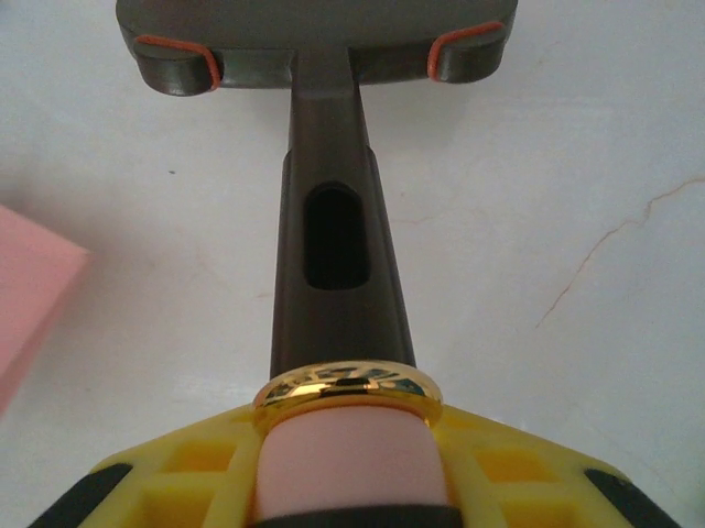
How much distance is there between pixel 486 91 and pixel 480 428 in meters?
0.195

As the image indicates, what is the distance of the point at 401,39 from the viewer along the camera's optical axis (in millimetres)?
128

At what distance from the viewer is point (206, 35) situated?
0.133 m

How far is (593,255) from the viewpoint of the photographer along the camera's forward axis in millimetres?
227

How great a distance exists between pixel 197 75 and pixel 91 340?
0.675ft

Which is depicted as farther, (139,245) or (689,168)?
(139,245)

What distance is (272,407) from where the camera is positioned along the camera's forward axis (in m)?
0.064

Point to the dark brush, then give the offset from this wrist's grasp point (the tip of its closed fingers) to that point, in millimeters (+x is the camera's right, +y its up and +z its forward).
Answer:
(325, 220), offset (-6, 42, -11)

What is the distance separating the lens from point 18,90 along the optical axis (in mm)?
258

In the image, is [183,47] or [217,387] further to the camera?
[217,387]

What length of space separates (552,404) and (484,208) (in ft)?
0.379

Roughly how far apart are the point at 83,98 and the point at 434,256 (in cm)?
22.5

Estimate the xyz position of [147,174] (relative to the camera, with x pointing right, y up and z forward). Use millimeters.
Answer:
(-120, 53, 254)

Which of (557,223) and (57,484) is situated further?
(57,484)

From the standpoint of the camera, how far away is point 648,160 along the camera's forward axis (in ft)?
0.713

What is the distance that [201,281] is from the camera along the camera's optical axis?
258 millimetres

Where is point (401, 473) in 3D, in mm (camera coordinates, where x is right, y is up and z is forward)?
(6, -26, 53)

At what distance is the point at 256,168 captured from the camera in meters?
0.245
